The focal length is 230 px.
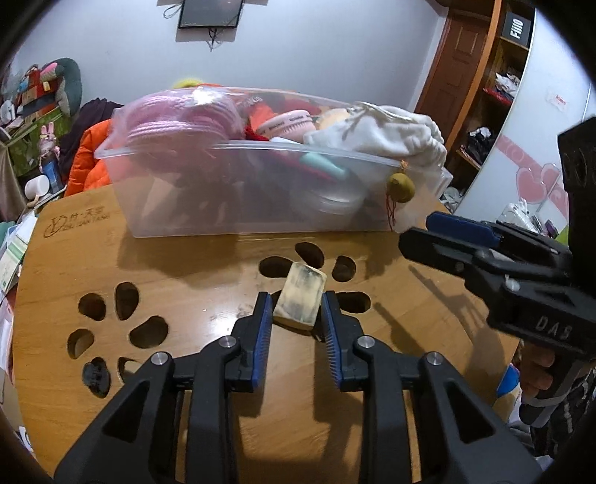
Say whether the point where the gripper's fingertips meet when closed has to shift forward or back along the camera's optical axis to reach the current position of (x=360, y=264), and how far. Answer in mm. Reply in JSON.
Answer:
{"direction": "forward", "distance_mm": 40}

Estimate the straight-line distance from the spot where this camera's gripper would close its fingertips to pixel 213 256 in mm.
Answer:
64

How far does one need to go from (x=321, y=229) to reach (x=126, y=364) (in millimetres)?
166

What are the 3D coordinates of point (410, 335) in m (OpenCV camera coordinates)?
(0.079, 0.067, 0.138)

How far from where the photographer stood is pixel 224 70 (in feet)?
4.015

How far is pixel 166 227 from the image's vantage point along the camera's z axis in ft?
0.452

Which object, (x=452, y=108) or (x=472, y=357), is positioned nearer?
(x=472, y=357)

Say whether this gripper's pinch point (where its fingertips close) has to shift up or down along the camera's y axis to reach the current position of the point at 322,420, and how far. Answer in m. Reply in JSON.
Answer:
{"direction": "down", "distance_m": 0.060}

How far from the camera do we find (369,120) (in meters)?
0.141

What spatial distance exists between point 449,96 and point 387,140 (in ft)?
7.580

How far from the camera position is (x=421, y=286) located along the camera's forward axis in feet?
0.560

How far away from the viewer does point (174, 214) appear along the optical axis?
0.131 metres

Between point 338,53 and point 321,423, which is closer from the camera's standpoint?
point 321,423

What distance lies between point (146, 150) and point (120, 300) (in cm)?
9.2

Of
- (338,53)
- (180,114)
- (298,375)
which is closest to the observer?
(180,114)

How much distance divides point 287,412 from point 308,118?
0.238 m

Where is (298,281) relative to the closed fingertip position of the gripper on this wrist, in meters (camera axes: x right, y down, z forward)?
(0.000, -0.010, 0.004)

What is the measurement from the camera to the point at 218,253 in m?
0.148

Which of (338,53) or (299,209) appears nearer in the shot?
(299,209)

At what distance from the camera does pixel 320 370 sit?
112 mm

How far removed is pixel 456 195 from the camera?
1.392 meters

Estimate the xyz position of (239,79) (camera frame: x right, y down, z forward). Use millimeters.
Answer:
(-428, -1175, 1328)

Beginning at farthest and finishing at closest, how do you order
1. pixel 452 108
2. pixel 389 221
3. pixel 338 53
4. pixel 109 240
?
pixel 452 108 > pixel 338 53 > pixel 389 221 > pixel 109 240

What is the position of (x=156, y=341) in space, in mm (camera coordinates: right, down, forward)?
(-81, 58, 102)

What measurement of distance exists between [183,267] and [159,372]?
8.7 cm

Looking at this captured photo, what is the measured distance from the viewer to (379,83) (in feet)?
5.519

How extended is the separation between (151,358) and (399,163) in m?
0.174
